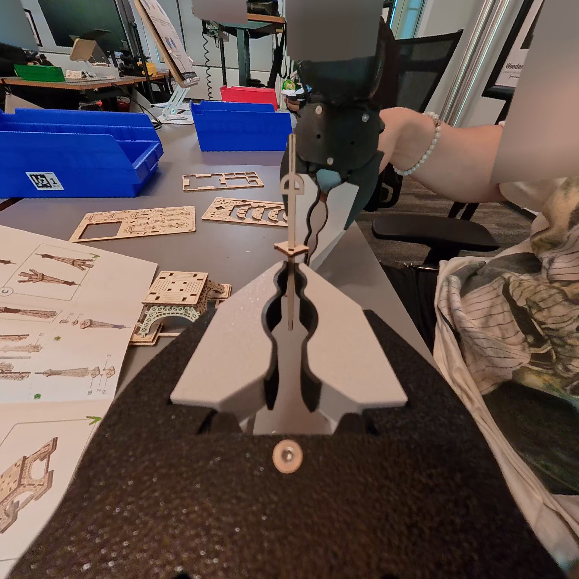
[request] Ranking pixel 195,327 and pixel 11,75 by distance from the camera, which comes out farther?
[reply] Pixel 11,75
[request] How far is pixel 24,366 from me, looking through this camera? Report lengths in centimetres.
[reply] Approx. 18.0 cm
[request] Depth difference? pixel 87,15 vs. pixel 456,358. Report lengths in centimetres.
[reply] Approx. 384.6 cm
